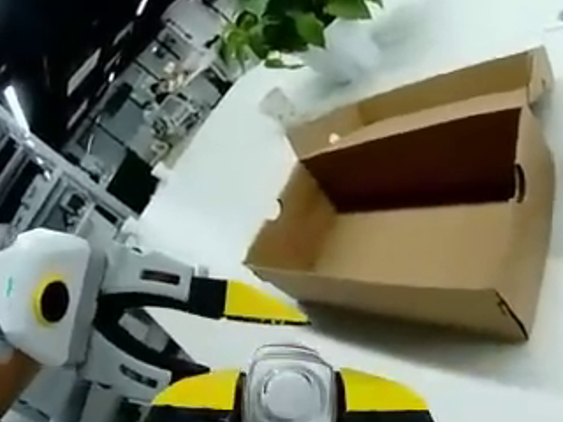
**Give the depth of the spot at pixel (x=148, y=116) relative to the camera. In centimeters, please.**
585.2 cm

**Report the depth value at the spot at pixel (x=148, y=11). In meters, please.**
5.282 m

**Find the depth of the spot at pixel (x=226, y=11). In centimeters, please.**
555.5 cm

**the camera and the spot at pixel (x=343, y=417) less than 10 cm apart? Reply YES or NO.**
YES

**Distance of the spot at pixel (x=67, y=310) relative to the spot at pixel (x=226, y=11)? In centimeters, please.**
642.3 cm

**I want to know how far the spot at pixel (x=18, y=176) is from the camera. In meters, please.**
2.881 m

